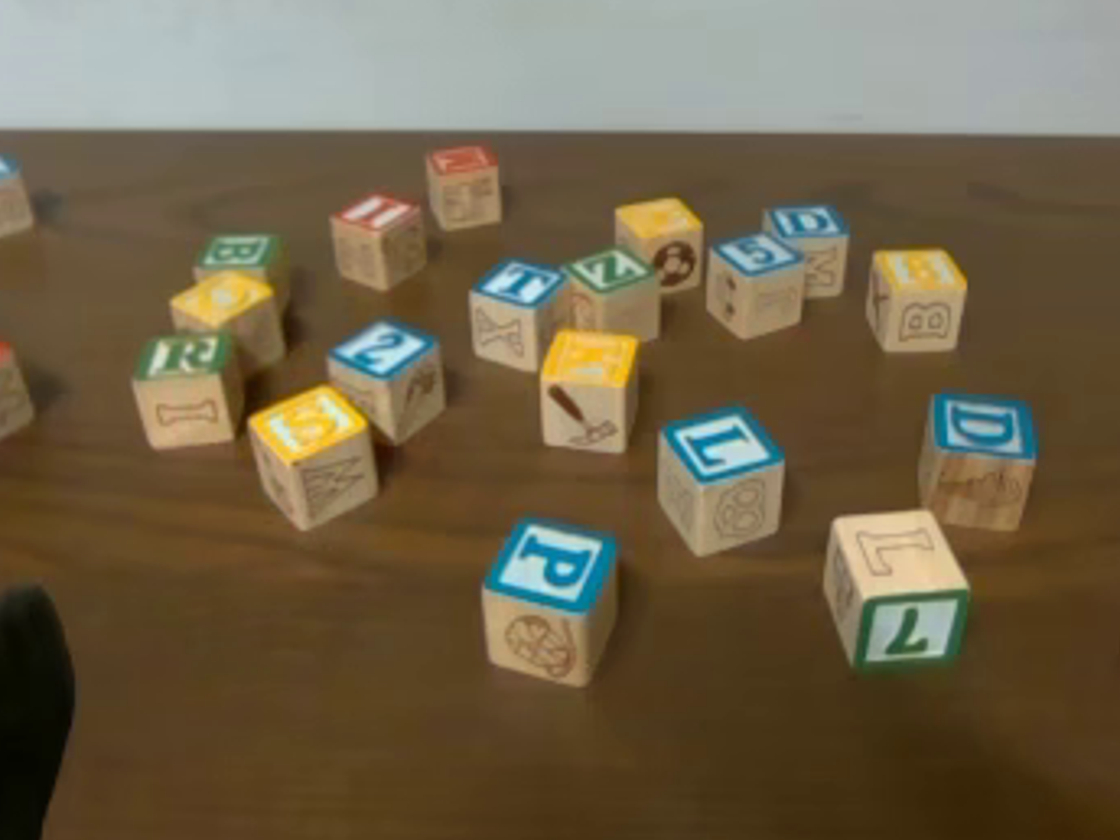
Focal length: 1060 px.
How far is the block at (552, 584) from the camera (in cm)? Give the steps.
Real size ≈ 4.3 cm
Opposite edges: (530, 676), (568, 524)
Size in the image = √((568 - 530)² + (676 - 524)²) = 157 px
Distance from the camera = focal length × real size / size in the image = 1060 × 4.3 / 157 = 29.0 cm
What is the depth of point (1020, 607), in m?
0.32
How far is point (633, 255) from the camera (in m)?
0.44
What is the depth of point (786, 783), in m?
0.27
